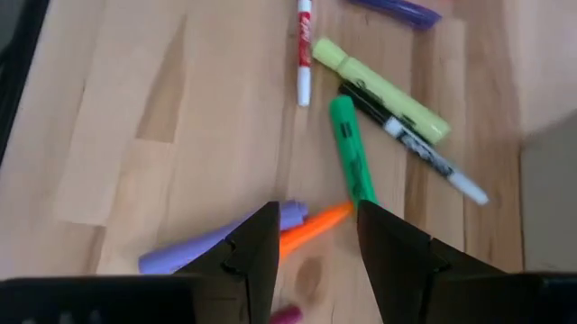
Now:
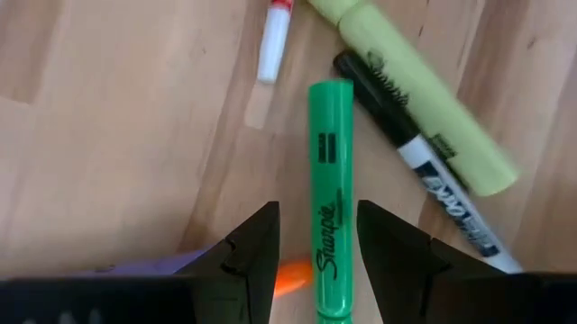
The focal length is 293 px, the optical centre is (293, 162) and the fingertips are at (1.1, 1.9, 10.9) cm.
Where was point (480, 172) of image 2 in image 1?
[431, 129]
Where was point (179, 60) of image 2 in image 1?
[253, 101]
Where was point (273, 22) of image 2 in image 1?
[302, 74]
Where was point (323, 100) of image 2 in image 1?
[337, 107]
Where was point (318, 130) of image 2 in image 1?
[339, 122]
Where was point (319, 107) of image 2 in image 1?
[336, 111]
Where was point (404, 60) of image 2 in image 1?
[376, 81]
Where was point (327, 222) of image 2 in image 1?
[355, 169]
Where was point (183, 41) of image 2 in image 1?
[253, 92]
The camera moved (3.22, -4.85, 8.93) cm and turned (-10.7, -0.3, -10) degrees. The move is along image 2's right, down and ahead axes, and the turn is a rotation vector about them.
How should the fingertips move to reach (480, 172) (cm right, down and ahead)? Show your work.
Same point in image 1: (431, 129)
Lens distortion: small
Without the rotation = (431, 129) rotated by (10.7, 0.3, 10) degrees = (446, 98)
Disparity in y = 98 − 172 = -74 px
Pixels from centre = 98 − 162 = -64 px
Depth = (focal length × move down − pixels from centre × move ahead) / disparity = (293 × (-4.85) − (-64) × 8.93) / (-74) = (-1421.05 − (-571.52)) / (-74) = -849.53 / (-74) = 11.5 cm
Right of the camera = (x − centre x) × depth / focal length = (480 − 293) × 11.5 / 293 = 7.3 cm
Down from the camera = (y − centre y) × depth / focal length = (172 − 162) × 11.5 / 293 = 0.4 cm
From the fingertips = (right, down, depth) − fingertips = (7.3, 0.4, 11.5) − (1.1, 1.9, 10.9) = (6.2, -1.5, 0.6) cm
Between the fingers? no
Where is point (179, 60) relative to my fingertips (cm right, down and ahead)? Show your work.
Same point in image 1: (253, 101)
Lens distortion: small
Without the rotation = (253, 101) rotated by (10.7, 0.3, 10) degrees = (269, 35)
Disparity in x = 269 − 179 = 90 px
Pixels from centre = 269 − 293 = -24 px
Depth = (focal length × move right − pixels from centre × move ahead) / disparity = (293 × 3.22 − (-24) × 8.93) / 90 = (943.46 − (-214.32)) / 90 = 1157.78 / 90 = 12.9 cm
Right of the camera = (x − centre x) × depth / focal length = (179 − 293) × 12.9 / 293 = -5.0 cm
Down from the camera = (y − centre y) × depth / focal length = (60 − 162) × 12.9 / 293 = -4.5 cm
From the fingertips = (right, down, depth) − fingertips = (-5.0, -4.5, 12.9) − (1.1, 1.9, 10.9) = (-6.1, -6.4, 2.0) cm
Between the fingers? no
